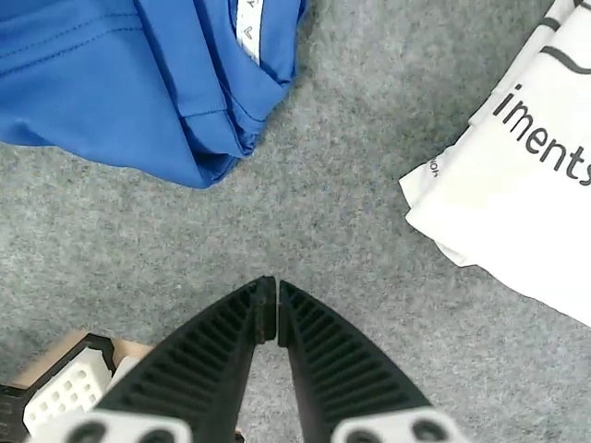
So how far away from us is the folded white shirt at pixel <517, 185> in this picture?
approximately 21.4 cm

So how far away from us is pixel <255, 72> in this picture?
approximately 19.2 cm

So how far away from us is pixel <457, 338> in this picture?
approximately 26.9 cm

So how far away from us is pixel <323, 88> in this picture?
approximately 21.4 cm

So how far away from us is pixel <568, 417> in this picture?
approximately 29.8 cm

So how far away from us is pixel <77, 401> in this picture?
approximately 24.3 cm

